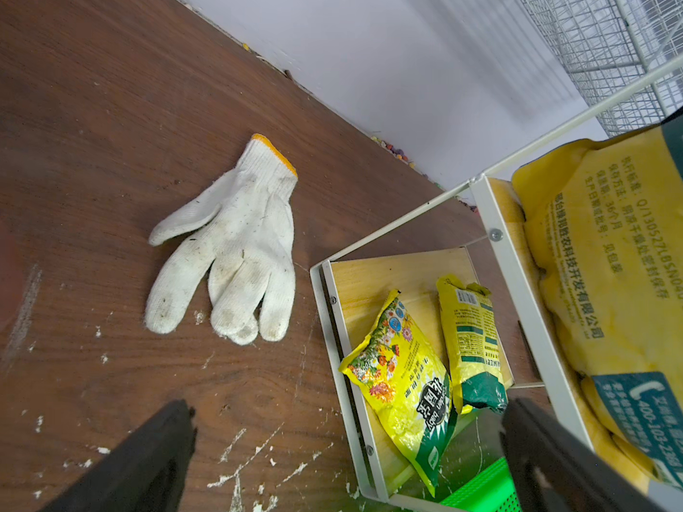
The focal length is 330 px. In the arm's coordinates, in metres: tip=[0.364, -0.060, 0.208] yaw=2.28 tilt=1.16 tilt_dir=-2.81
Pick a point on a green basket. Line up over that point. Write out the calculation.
Green basket: pixel (486, 496)
Going straight down, the gripper lands at: (161, 433)
Gap right in the picture ≈ 0.254 m
Gap up in the picture ≈ -0.043 m
Picture right, in the arm's axes = (cos(yaw), sin(yaw)) = (cos(2.28), sin(2.28)) = (-0.651, 0.759)
Picture up, in the arm's axes = (-sin(yaw), cos(yaw)) = (-0.759, -0.651)
Move = gap right · picture right + gap up · picture up = 0.254 · (-0.651, 0.759) + (-0.043) · (-0.759, -0.651) = (-0.133, 0.221) m
Goal = tip + move = (0.364, -0.060) + (-0.133, 0.221) = (0.231, 0.161) m
Distance to move = √((-0.133)² + 0.221²) = 0.258 m
Lined up already (within 0.02 m)? 0.258 ≥ 0.02, so no
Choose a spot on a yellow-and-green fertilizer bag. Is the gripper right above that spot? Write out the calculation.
Yellow-and-green fertilizer bag: pixel (395, 367)
Going straight down, the gripper lands at: (161, 433)
Gap right in the picture ≈ 0.168 m
Gap up in the picture ≈ 0.050 m
Picture right, in the arm's axes = (cos(yaw), sin(yaw)) = (cos(2.28), sin(2.28)) = (-0.651, 0.759)
Picture up, in the arm's axes = (-sin(yaw), cos(yaw)) = (-0.759, -0.651)
Move = gap right · picture right + gap up · picture up = 0.168 · (-0.651, 0.759) + 0.050 · (-0.759, -0.651) = (-0.147, 0.095) m
Goal = tip + move = (0.364, -0.060) + (-0.147, 0.095) = (0.217, 0.035) m
Distance to move = √((-0.147)² + 0.095²) = 0.175 m
Lined up (within 0.02 m)? 0.175 ≥ 0.02, so no
